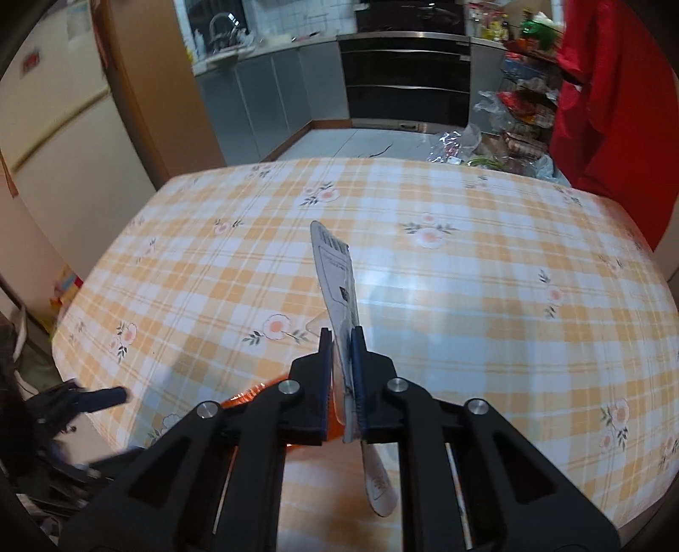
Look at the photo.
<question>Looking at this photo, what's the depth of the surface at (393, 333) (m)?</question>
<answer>The camera is 0.239 m from the surface at (393, 333).</answer>
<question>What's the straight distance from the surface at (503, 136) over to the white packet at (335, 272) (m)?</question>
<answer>Somewhere around 1.447 m.</answer>
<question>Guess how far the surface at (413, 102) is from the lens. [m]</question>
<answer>The depth is 1.519 m.</answer>
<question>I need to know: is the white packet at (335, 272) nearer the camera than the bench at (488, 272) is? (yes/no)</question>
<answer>Yes.</answer>
